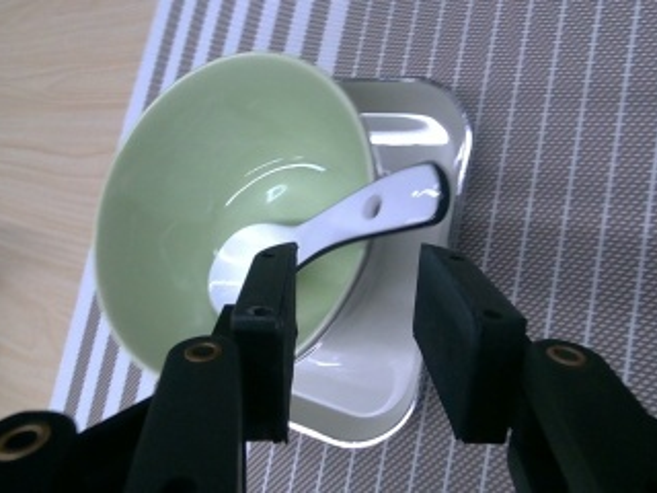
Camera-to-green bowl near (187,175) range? approx. 19.9 cm
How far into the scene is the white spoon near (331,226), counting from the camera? approx. 13.7 cm
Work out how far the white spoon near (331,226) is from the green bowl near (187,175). approx. 9.3 cm
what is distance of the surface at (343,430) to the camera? approx. 18.1 cm
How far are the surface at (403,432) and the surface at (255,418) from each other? approx. 12.1 cm
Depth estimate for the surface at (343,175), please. approx. 19.3 cm
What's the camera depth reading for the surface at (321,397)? approx. 19.6 cm
